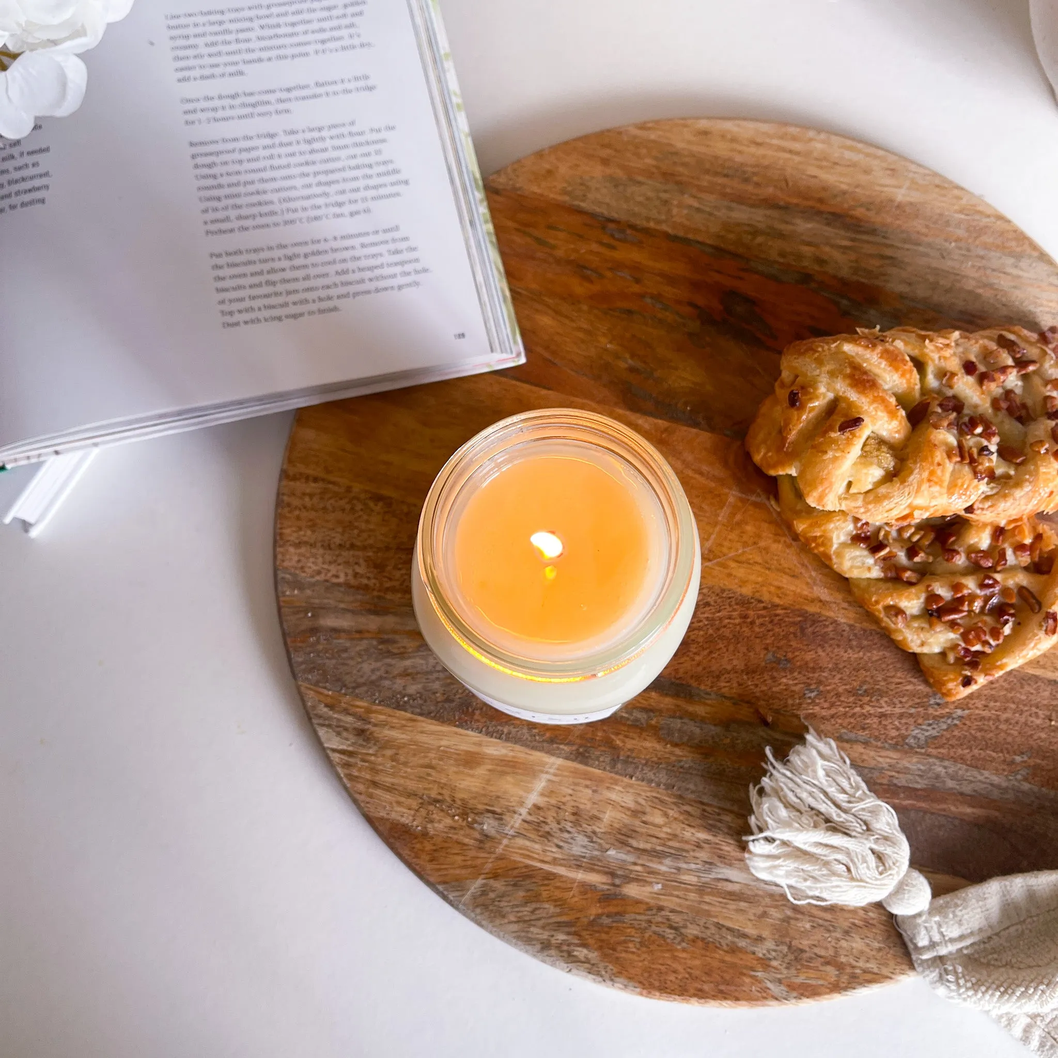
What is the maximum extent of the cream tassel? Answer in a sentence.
Along its longest axis, the cream tassel measures 61 millimetres.
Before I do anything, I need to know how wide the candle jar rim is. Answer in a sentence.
Measured across, the candle jar rim comes to 76 millimetres.
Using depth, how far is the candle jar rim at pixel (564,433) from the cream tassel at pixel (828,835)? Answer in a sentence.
The distance from the candle jar rim at pixel (564,433) to the cream tassel at pixel (828,835) is 142 millimetres.
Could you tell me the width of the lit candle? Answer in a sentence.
Measured across, the lit candle comes to 79 millimetres.
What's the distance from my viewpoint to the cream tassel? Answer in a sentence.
Looking through the camera, the cream tassel is about 389 millimetres away.
